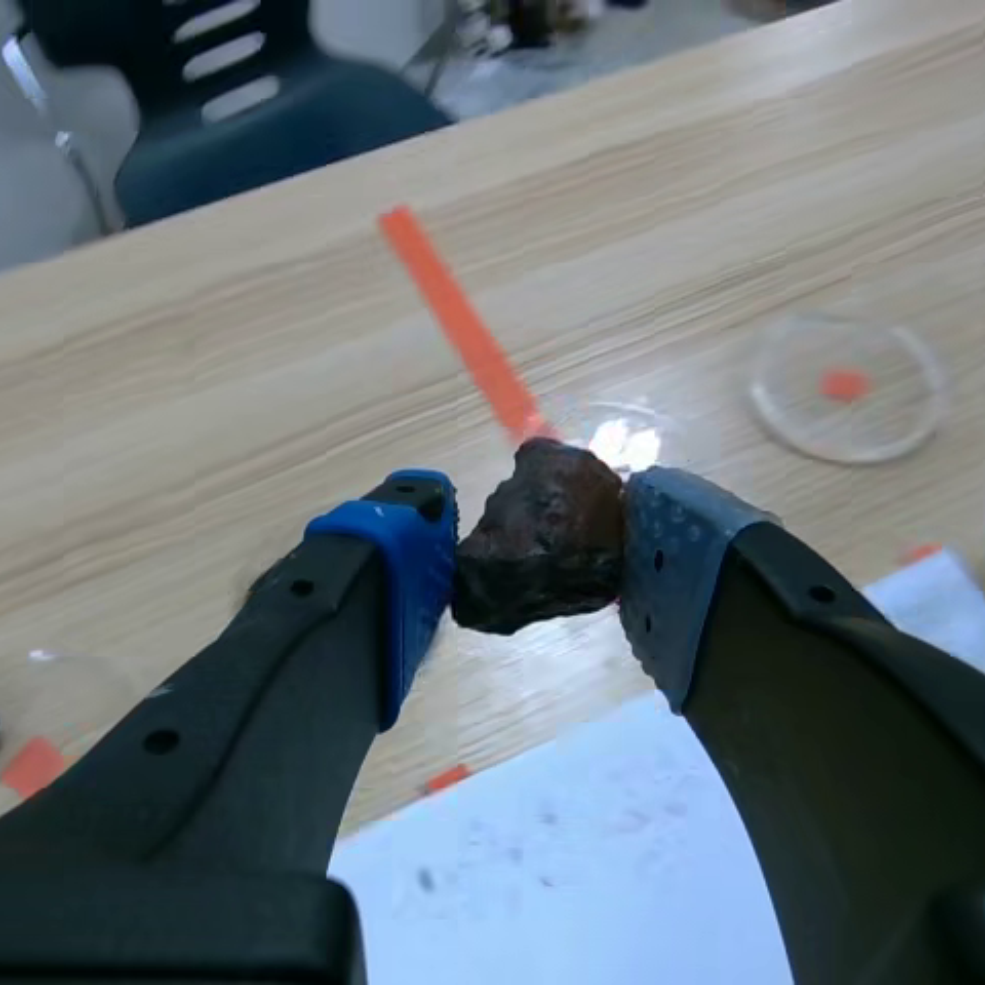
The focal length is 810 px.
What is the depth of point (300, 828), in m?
0.10
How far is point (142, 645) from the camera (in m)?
0.34
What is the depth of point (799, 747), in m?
0.10
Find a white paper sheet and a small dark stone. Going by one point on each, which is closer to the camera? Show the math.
White paper sheet: pixel (592, 860), depth ≈ 28.3 cm
Small dark stone: pixel (542, 555), depth ≈ 13.4 cm
Comparison: 13.4 < 28.3
Answer: small dark stone
